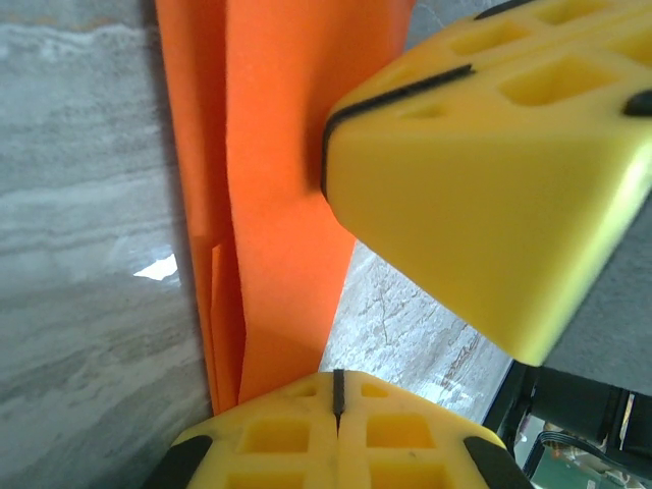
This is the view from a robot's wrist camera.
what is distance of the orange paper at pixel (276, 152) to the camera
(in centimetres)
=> Somewhere near 6.1 centimetres.
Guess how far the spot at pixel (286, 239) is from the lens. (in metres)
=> It's 0.068 metres away.
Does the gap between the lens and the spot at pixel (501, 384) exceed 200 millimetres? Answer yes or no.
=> Yes.
